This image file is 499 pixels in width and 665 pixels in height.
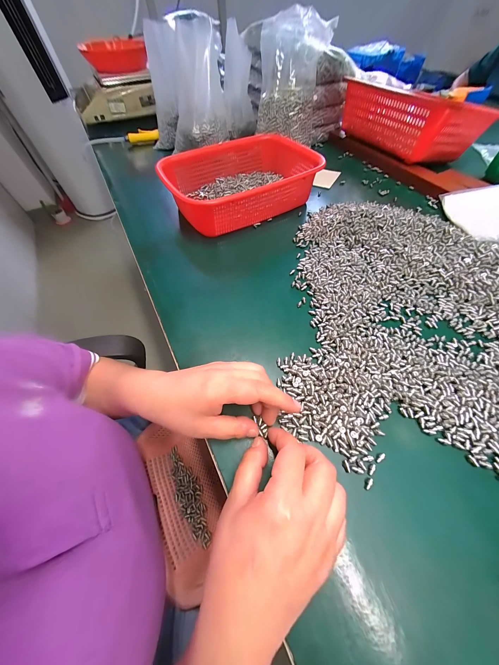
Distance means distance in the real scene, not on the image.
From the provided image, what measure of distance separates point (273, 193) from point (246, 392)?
1.175ft

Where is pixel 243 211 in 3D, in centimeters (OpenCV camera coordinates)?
(-1.1, -21.0, 38.7)

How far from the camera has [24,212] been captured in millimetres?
1930

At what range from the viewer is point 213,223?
37.9cm

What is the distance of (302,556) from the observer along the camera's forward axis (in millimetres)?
141

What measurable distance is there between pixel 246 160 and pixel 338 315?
449mm

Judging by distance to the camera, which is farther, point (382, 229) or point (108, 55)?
point (108, 55)

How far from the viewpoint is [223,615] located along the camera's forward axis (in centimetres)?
13.7

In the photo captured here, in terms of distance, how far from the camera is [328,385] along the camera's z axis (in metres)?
0.236

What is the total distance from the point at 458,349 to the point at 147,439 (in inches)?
17.99

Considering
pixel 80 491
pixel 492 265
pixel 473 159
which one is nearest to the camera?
pixel 80 491

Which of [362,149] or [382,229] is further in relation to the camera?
[362,149]

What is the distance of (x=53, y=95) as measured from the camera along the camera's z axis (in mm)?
1569

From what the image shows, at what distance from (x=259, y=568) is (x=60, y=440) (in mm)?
192

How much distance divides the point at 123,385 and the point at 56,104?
2465mm

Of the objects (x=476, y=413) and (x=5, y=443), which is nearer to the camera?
(x=5, y=443)

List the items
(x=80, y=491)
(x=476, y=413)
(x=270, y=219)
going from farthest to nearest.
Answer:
(x=270, y=219)
(x=476, y=413)
(x=80, y=491)

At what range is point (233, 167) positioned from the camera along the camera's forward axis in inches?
19.98

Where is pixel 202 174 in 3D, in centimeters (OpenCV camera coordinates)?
(-10.4, -34.9, 48.9)

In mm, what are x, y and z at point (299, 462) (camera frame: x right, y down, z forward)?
(39, 101, 172)

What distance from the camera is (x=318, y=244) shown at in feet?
1.264

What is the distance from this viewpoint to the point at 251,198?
37.0 cm

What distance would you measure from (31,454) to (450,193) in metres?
0.698
